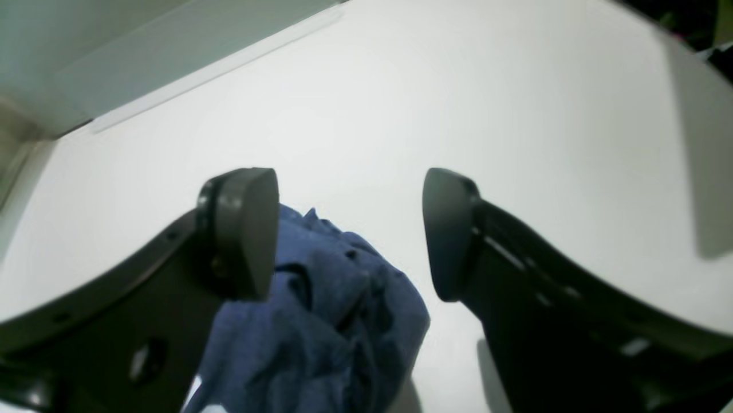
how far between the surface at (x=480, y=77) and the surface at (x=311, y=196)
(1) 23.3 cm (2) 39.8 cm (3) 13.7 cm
1
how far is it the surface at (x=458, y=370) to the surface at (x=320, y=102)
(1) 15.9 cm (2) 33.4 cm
2
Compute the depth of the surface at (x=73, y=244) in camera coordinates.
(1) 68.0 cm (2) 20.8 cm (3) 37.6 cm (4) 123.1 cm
3
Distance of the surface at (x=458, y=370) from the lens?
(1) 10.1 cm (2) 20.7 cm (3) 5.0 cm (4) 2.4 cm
2
